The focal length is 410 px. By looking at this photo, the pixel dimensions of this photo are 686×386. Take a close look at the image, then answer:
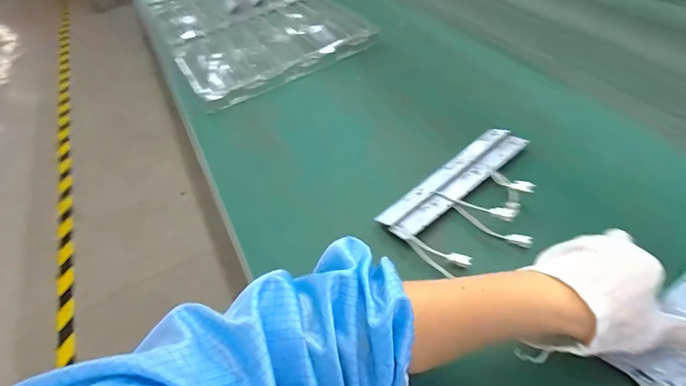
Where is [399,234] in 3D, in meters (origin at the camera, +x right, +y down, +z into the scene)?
(0.056, 0.041, 0.400)

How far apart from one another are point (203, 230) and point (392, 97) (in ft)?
3.262

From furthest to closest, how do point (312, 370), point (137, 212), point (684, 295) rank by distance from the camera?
1. point (137, 212)
2. point (684, 295)
3. point (312, 370)

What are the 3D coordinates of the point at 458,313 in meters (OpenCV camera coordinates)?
(0.076, 0.080, 0.272)

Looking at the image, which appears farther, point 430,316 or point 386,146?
point 386,146

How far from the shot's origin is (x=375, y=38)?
0.661 m

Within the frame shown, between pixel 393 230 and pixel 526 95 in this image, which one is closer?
pixel 393 230

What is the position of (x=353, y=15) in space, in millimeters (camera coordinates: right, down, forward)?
(20, -334, 758)

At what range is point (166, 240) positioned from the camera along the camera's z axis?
1.393 m

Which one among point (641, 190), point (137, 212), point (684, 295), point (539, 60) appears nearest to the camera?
point (684, 295)

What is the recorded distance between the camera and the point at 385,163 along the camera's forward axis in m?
0.640

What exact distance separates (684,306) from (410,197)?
24.2 cm

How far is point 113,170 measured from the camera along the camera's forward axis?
62.74 inches

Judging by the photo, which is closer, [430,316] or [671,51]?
[430,316]

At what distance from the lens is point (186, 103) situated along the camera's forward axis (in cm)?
58.1

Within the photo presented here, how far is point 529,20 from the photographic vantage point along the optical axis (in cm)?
63.9

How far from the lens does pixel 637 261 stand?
0.922 feet

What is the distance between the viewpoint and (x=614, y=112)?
60.4 cm

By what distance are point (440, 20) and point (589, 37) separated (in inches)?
9.05

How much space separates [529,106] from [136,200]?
4.310ft

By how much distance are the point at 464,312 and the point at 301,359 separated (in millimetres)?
109

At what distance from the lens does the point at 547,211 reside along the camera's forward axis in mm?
638

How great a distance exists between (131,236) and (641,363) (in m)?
1.435
